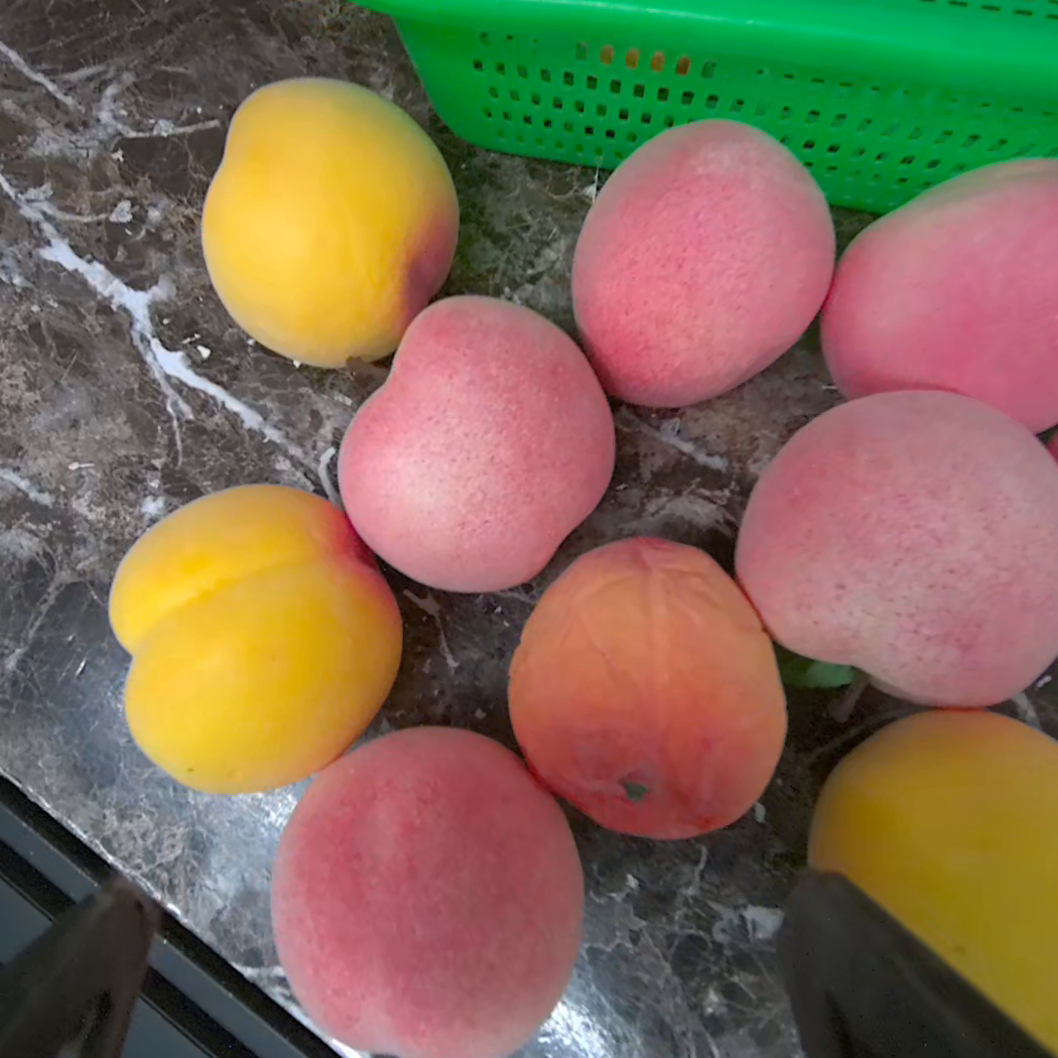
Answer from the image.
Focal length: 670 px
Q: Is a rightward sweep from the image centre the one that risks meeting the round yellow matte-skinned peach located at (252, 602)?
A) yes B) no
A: B
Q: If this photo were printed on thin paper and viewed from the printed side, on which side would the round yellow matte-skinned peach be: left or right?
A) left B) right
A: A
